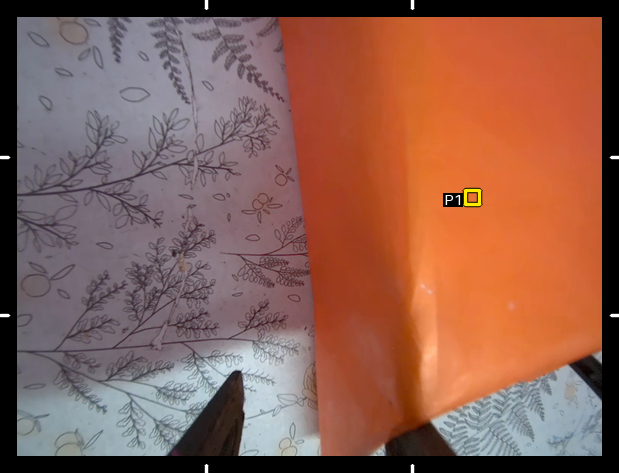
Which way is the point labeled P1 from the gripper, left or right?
Right
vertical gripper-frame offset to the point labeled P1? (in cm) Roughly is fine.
Up: 7 cm
